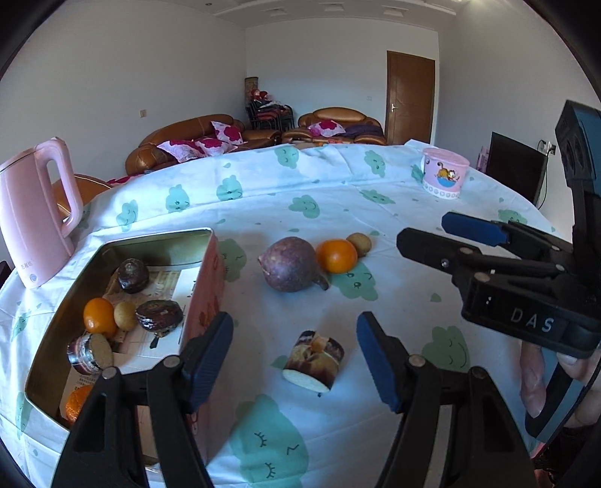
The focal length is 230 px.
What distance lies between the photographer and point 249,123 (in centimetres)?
359.5

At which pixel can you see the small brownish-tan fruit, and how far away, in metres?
[360,243], 0.227 metres

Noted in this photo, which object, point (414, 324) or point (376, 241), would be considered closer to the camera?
point (414, 324)

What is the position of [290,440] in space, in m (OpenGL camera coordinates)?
(-0.002, -0.109, -0.104)

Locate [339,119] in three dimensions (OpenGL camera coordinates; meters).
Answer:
(0.728, 2.196, -3.144)

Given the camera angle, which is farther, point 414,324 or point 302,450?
point 414,324

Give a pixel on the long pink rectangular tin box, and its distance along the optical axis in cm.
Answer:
(205,285), 15.9 cm

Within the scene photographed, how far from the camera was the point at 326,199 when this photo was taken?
0.353m

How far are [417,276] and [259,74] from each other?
473.3 centimetres

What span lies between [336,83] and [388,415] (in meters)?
4.401

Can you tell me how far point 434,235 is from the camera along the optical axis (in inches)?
4.35

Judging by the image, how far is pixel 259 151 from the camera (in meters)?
0.392

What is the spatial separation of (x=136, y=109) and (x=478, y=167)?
357.6cm

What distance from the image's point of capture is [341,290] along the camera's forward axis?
202mm

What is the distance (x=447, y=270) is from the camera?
98 millimetres

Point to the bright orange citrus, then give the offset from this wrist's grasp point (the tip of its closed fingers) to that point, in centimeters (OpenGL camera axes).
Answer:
[336, 255], offset (3.9, 3.6, -7.6)

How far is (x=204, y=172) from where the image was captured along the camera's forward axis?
359 mm

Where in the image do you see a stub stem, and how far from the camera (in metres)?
(323, 283), 0.202 metres

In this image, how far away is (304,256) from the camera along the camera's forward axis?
18.2cm

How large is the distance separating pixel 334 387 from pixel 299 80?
4.512m

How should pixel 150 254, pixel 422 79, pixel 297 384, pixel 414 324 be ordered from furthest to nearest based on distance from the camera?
1. pixel 422 79
2. pixel 150 254
3. pixel 414 324
4. pixel 297 384
